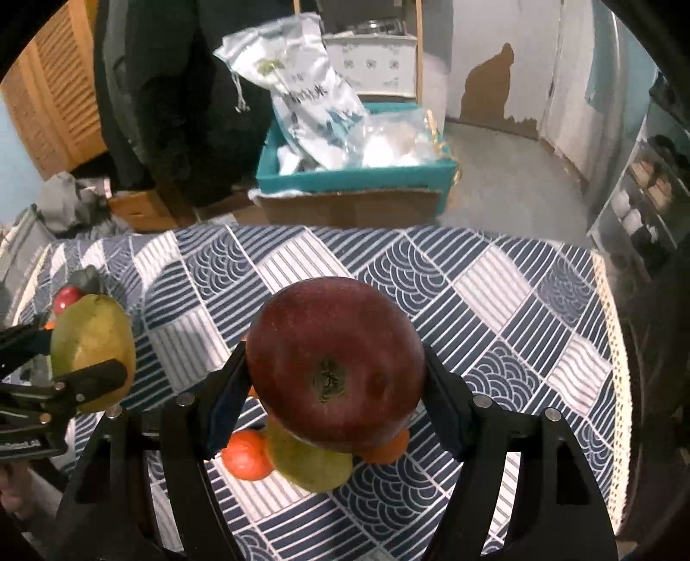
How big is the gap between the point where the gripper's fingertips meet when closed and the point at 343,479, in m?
0.104

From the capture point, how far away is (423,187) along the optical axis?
1.412ft

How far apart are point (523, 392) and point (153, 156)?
0.742 m

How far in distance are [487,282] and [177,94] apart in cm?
62.3

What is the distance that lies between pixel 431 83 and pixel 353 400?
106.0 centimetres

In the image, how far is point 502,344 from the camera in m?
0.222

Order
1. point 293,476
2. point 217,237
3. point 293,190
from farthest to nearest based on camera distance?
point 293,190 > point 217,237 > point 293,476

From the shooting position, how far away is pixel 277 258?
284mm

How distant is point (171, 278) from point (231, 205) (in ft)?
1.668

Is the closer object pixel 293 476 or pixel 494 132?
pixel 293 476

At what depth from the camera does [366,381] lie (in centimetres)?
7.8

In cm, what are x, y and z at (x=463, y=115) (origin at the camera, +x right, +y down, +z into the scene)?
(75.6, -95.7, 120.2)

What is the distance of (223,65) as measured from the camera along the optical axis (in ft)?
1.197

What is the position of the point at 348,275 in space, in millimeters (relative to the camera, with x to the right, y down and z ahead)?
(15, -3, 272)

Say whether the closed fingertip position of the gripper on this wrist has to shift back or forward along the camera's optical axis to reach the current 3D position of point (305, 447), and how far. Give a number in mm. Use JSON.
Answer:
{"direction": "forward", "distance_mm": 19}

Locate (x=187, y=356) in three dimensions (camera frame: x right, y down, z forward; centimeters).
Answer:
(-15.0, 7.9, 23.7)

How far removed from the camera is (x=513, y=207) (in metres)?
0.835

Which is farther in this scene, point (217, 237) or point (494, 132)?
point (494, 132)

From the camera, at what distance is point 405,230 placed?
27.6 cm

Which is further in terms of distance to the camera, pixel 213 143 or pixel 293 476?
pixel 213 143

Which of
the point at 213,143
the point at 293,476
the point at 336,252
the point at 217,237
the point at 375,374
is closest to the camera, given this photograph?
the point at 375,374

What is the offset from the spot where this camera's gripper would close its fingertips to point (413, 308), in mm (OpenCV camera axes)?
(77, -8, 122)

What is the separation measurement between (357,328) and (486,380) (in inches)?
7.92

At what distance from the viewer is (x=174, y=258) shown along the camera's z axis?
0.292m

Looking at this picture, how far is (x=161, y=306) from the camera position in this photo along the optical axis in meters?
0.258

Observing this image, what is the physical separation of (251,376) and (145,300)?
0.855 feet

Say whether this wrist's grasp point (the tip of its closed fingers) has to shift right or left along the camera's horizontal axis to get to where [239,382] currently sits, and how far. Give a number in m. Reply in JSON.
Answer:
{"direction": "left", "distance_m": 0.037}
